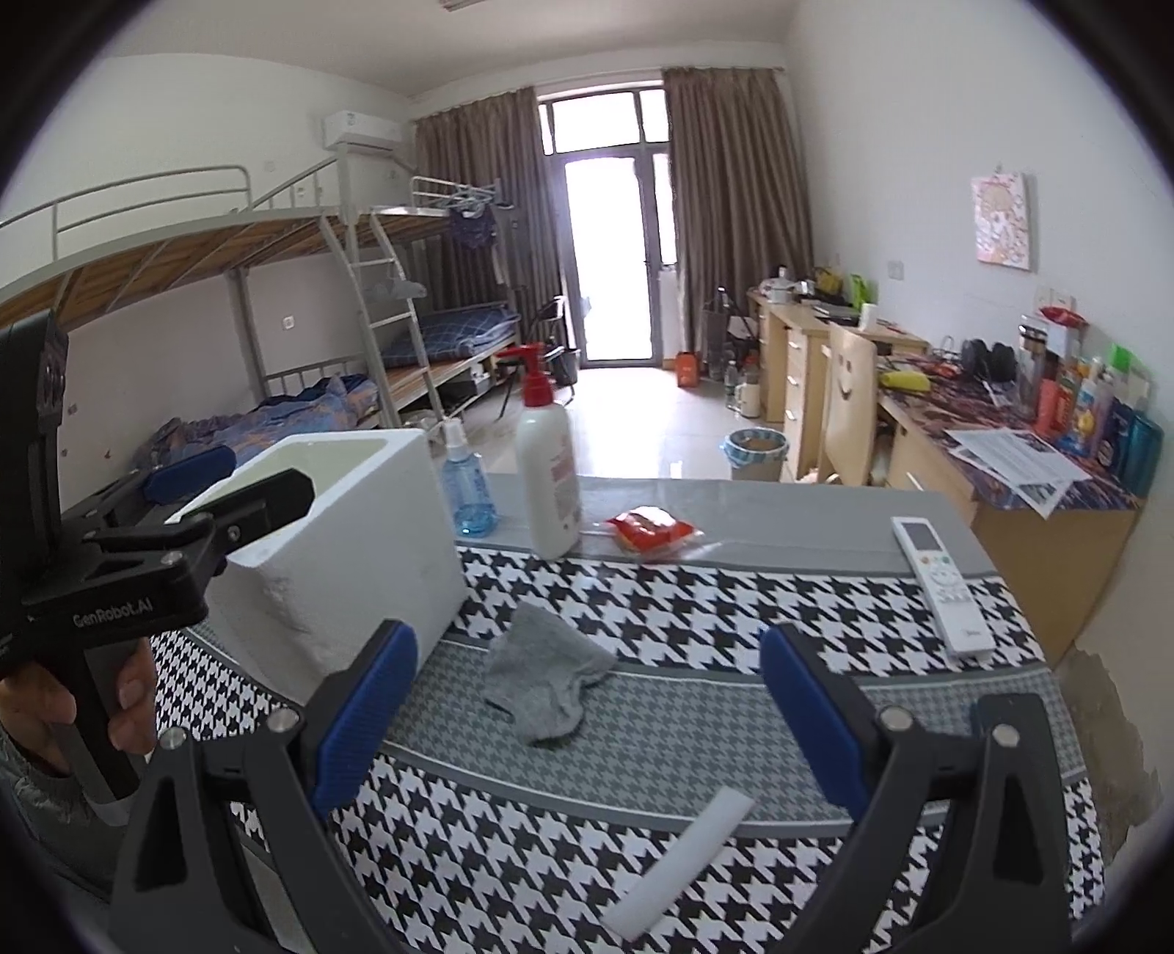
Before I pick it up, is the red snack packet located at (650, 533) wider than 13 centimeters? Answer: nope
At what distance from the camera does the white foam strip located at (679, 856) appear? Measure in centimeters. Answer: 17.9 centimeters
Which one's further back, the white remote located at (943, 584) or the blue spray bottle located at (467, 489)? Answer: the blue spray bottle
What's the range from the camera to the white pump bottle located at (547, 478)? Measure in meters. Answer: 0.391 meters
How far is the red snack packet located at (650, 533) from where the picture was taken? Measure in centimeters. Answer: 41.5 centimeters
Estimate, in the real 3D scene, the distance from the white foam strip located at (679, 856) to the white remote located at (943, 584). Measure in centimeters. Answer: 31.3 centimeters
